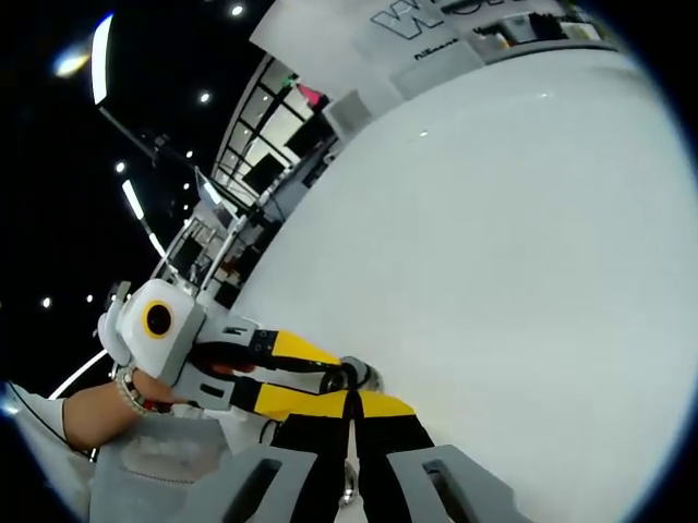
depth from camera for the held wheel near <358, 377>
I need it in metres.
0.131 m
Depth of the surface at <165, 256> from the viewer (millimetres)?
3958 mm
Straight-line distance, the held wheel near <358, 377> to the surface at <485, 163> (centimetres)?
23.2 cm
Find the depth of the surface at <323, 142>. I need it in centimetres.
213.9 cm
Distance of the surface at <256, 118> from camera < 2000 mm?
Nope
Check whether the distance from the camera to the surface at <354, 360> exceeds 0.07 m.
Yep
